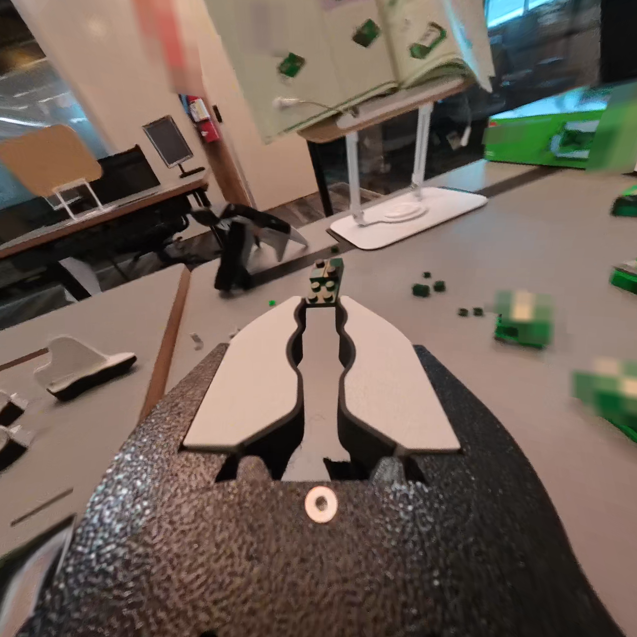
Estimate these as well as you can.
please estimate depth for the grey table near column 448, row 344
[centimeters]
22.6 cm
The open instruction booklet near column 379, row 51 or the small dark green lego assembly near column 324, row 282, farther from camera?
the open instruction booklet
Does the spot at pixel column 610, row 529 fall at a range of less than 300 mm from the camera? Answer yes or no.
yes
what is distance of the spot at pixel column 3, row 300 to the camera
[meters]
3.463 m
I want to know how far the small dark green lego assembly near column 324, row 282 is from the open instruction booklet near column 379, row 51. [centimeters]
33.7 cm
